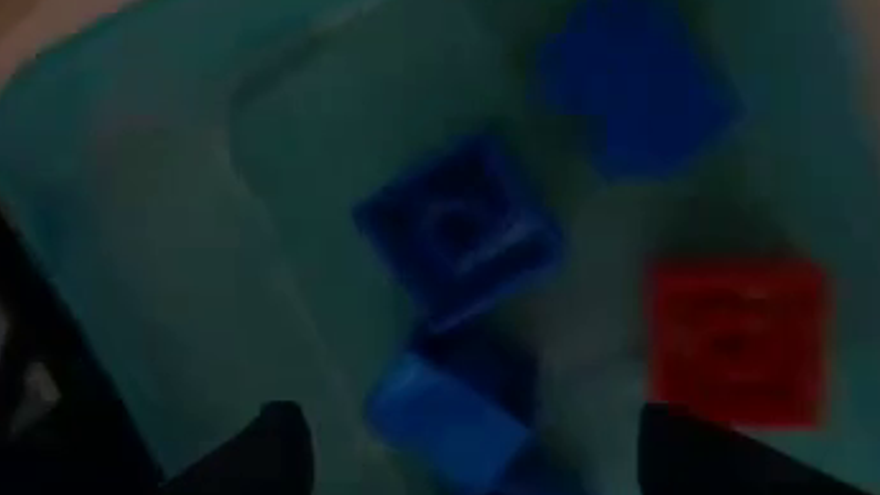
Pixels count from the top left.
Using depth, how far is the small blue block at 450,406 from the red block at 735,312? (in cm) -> around 6.1 cm
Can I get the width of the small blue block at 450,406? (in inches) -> around 1.3 in
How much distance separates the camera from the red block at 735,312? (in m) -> around 0.165 m
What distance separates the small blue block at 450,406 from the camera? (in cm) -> around 17.6 cm
